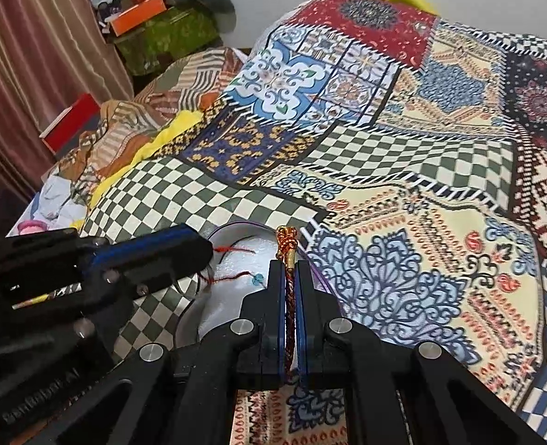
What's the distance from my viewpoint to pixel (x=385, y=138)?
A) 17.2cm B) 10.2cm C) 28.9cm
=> C
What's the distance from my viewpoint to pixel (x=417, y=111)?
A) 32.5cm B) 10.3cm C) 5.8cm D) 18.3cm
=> A
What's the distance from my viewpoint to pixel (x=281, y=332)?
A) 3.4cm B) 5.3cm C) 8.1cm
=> C
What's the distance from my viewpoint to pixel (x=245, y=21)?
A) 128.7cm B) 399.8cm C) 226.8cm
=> A
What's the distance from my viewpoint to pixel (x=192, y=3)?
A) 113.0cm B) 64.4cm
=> A
